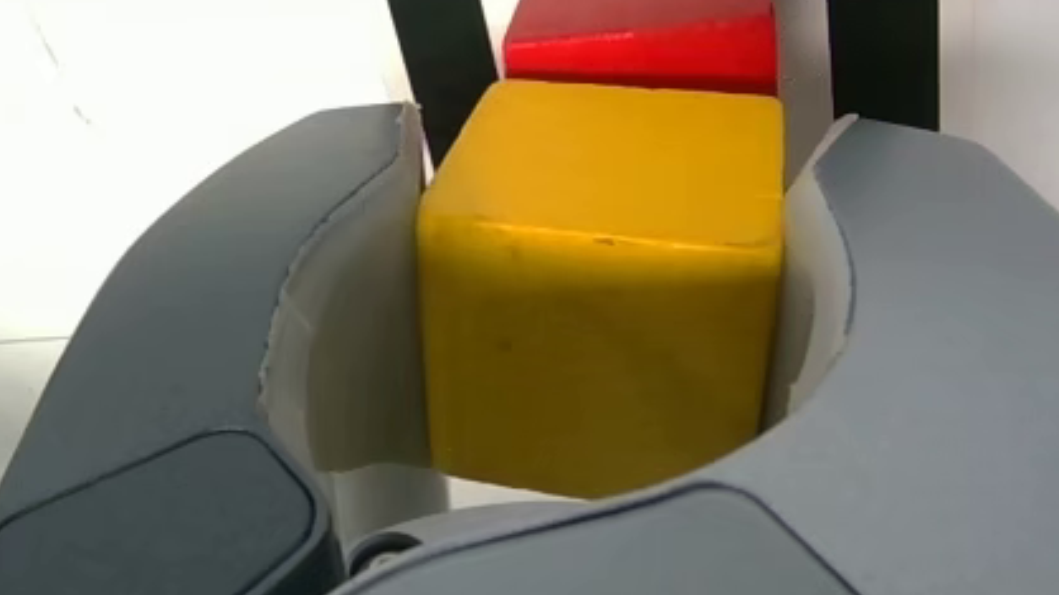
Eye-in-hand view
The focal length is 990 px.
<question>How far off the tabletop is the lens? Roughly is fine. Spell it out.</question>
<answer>Seven inches</answer>
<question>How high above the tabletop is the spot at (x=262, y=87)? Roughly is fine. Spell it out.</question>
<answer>Zero inches</answer>
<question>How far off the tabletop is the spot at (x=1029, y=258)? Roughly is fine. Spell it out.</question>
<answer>Four inches</answer>
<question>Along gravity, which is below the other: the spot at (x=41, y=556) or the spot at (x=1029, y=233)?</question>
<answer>The spot at (x=1029, y=233)</answer>
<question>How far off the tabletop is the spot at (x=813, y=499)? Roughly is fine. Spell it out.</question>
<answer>Five inches</answer>
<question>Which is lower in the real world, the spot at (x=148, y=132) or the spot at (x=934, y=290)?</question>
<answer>The spot at (x=148, y=132)</answer>
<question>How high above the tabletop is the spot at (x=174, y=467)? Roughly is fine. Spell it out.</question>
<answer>Five inches</answer>
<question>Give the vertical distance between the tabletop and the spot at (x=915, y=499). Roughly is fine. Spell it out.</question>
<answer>Five inches</answer>
